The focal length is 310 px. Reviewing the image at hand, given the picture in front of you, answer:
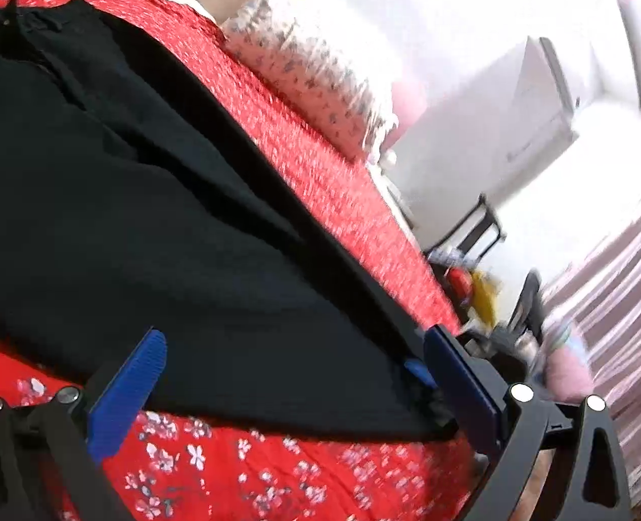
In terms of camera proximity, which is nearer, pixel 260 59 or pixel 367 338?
pixel 367 338

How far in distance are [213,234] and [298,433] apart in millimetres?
146

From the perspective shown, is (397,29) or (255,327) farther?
(397,29)

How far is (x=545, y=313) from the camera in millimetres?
1689

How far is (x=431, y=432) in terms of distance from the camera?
0.273 meters

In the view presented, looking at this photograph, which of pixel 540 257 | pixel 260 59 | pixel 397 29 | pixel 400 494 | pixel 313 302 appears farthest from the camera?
pixel 540 257

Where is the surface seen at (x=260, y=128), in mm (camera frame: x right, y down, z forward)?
(-117, -261, 569)

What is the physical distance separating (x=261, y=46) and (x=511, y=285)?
2.255m

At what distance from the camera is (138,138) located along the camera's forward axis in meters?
0.190

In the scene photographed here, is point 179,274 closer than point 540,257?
Yes

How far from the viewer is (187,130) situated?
25.4 centimetres

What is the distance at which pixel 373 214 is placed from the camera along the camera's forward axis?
2.928 ft

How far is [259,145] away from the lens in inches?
19.35

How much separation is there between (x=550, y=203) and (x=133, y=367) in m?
2.894

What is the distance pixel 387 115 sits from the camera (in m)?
1.143

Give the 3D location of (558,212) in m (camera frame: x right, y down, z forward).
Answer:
(1.984, -0.357, 1.994)

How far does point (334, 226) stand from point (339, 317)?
25.0cm

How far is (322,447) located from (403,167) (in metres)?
2.150

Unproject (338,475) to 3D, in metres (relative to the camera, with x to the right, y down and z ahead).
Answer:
(0.013, 0.124, 0.147)

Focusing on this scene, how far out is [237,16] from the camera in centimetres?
108.3

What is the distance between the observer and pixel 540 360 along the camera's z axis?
3.785ft

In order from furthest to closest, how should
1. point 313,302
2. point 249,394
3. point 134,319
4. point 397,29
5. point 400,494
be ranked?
1. point 397,29
2. point 313,302
3. point 400,494
4. point 249,394
5. point 134,319

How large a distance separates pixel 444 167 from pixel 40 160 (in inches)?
94.14
